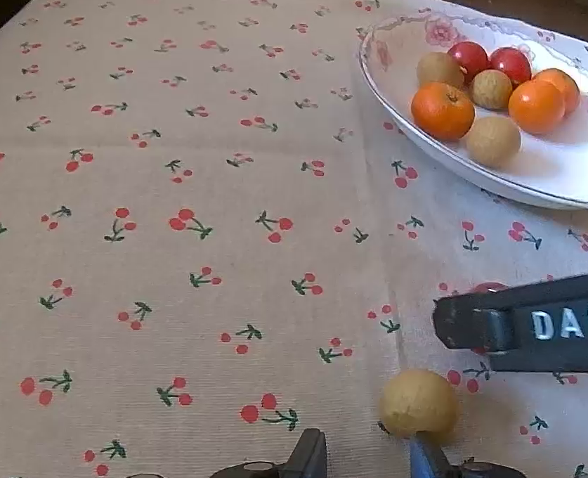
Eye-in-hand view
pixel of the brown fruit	(418, 403)
